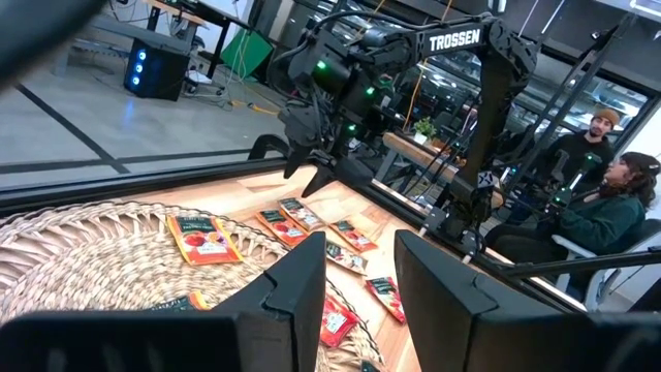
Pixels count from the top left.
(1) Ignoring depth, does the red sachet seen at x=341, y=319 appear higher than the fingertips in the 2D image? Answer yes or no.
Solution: No
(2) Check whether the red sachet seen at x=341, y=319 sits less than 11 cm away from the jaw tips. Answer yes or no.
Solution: No
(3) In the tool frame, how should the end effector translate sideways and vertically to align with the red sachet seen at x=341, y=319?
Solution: 0.2 cm left, then 19.5 cm down
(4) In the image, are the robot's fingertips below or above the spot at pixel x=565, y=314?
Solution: Above
